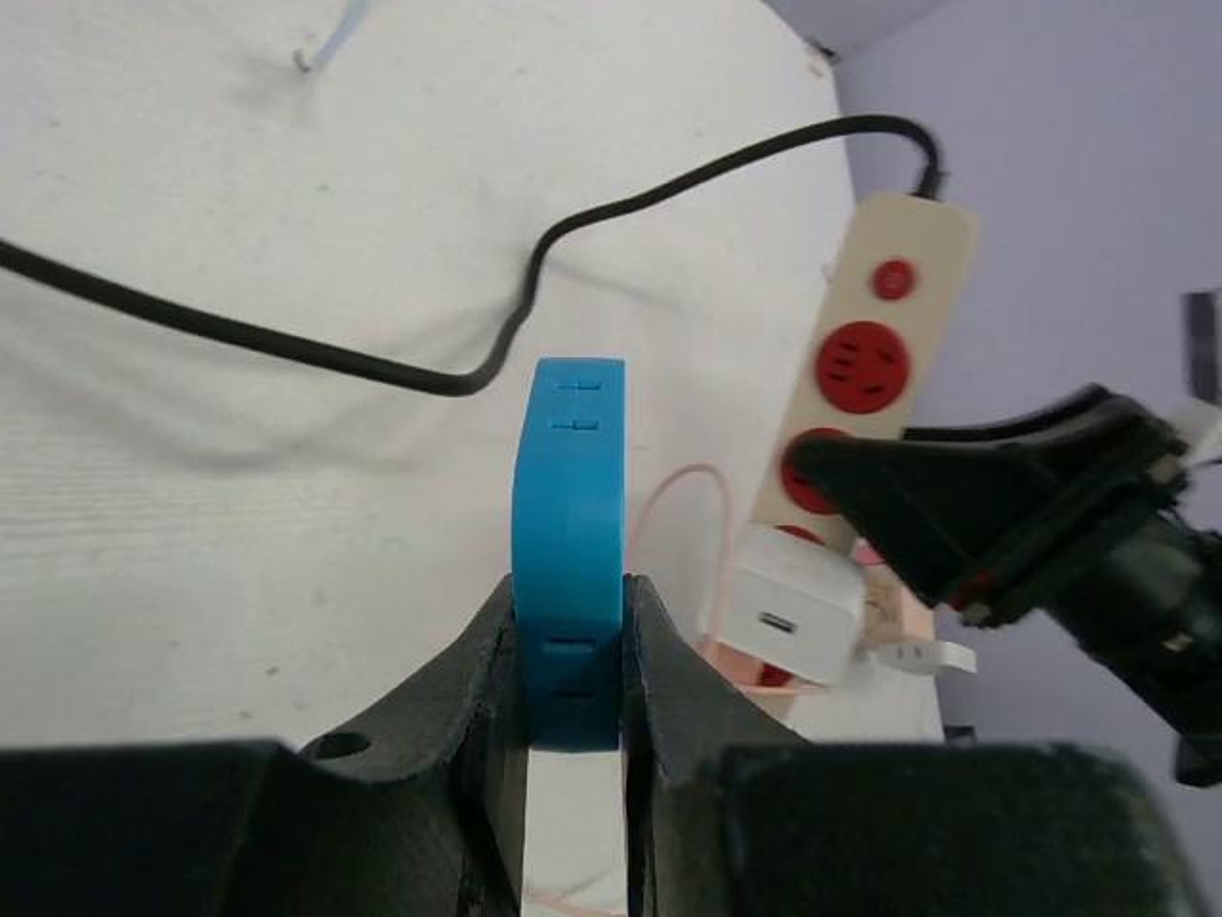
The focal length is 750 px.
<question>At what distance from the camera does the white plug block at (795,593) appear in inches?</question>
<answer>It's about 10.2 inches away.</answer>
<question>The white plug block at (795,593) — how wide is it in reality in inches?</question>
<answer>I'd put it at 1.9 inches.</answer>
